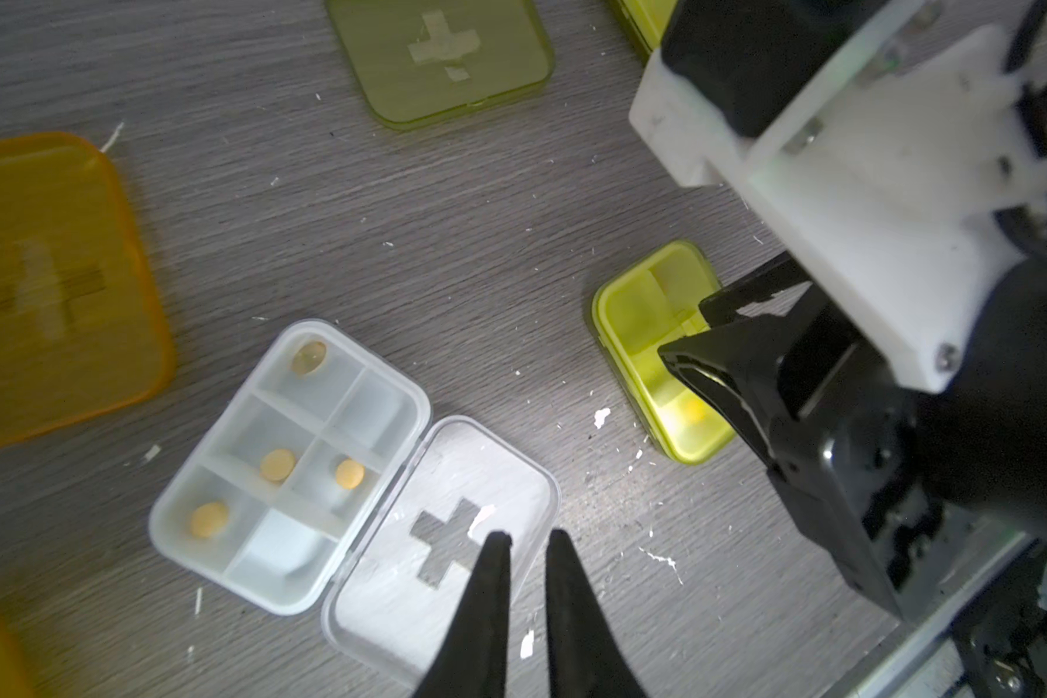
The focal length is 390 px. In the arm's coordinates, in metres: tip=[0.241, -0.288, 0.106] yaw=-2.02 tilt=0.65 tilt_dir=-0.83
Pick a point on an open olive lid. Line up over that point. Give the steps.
Open olive lid: at (440, 49)
Spot straight below the gripper: (466, 479)
Error right in the image ≈ -0.016 m
Error up in the image ≈ 0.195 m
Image right, in the arm's axes = (cos(yaw), sin(yaw)) = (cos(-2.02), sin(-2.02)) = (-0.434, -0.901)
Image up, in the arm's axes = (-sin(yaw), cos(yaw)) = (0.901, -0.434)
Move = error right * image right + error up * image up = -0.016 * (-0.434, -0.901) + 0.195 * (0.901, -0.434) = (0.183, -0.070) m
Goal = tip + move = (0.241, -0.288) + (0.183, -0.070) = (0.424, -0.358) m
Distance to move = sqrt(0.183^2 + (-0.070)^2) = 0.196 m
Lined up before the move (within 0.02 m)? 0.196 >= 0.02, so no
